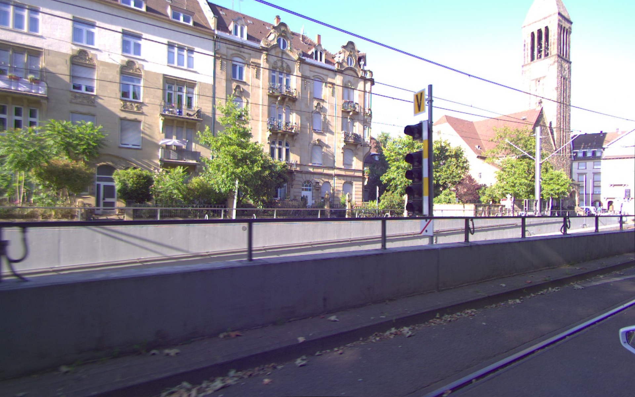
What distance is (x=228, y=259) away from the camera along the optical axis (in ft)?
37.1

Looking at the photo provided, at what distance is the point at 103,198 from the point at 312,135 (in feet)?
66.3

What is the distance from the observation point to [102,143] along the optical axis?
2505 cm

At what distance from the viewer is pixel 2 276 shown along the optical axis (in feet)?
26.7

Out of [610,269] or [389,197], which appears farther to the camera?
[389,197]

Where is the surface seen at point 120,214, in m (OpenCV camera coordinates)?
(-15.69, 1.06, 25.57)

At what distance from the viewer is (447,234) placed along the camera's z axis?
59.0ft

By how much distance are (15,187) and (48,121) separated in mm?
6724

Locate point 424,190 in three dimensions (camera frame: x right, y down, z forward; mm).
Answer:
(1736, -167, 5407)

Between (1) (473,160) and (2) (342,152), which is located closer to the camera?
(2) (342,152)

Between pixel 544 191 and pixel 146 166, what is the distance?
164 ft

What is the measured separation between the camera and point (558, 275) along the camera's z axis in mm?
6386

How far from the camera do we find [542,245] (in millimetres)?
6964

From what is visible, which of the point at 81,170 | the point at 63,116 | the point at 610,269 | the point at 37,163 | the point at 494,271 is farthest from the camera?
the point at 63,116

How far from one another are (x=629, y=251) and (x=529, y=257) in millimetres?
6156

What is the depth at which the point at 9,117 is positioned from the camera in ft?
73.0

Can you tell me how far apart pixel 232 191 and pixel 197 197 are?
8.56 feet

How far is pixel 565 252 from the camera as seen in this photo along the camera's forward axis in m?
7.67

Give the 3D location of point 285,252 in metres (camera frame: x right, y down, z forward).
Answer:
(-1.32, 1.90, 12.52)

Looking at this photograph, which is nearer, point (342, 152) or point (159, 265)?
point (159, 265)

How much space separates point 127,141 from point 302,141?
16.2 m

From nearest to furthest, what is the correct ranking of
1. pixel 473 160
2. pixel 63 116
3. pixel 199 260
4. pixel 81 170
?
pixel 199 260
pixel 81 170
pixel 63 116
pixel 473 160

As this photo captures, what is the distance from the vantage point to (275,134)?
32774 mm
